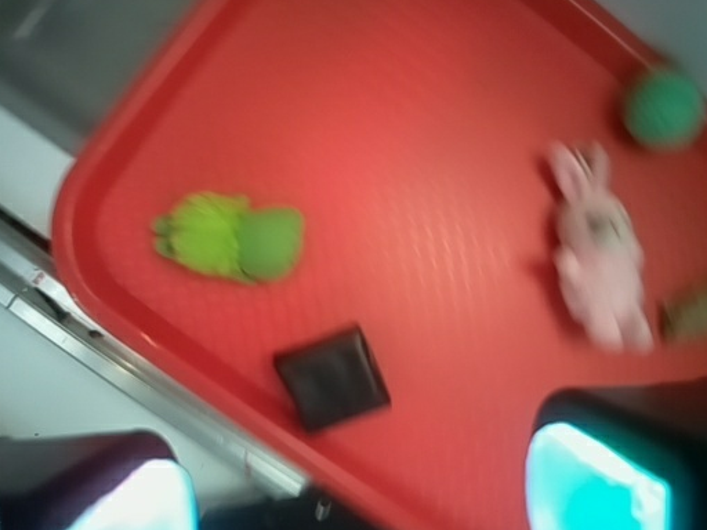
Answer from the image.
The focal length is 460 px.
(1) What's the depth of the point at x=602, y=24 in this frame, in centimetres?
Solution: 23.5 cm
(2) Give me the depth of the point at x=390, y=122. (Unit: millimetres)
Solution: 245 mm
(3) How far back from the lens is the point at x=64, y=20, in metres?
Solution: 0.243 m
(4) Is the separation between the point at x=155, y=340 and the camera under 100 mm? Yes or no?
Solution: No
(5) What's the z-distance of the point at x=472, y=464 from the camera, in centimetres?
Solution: 24.6 cm
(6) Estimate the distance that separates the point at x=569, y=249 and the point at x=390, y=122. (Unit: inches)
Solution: 4.6 in
